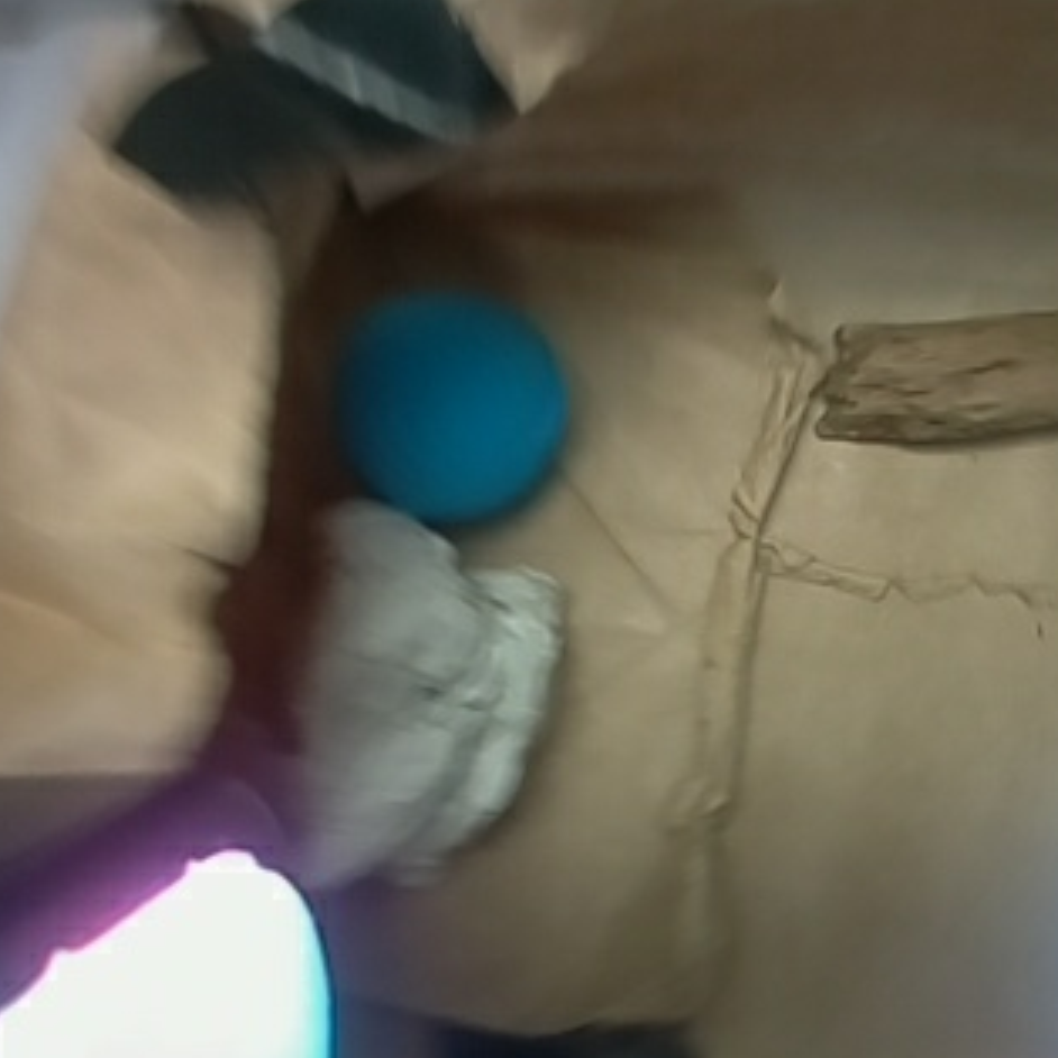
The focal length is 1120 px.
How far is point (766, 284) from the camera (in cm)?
21.6
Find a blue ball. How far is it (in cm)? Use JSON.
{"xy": [449, 375], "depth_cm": 19.3}
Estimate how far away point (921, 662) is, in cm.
21.2
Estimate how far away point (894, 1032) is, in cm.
20.6
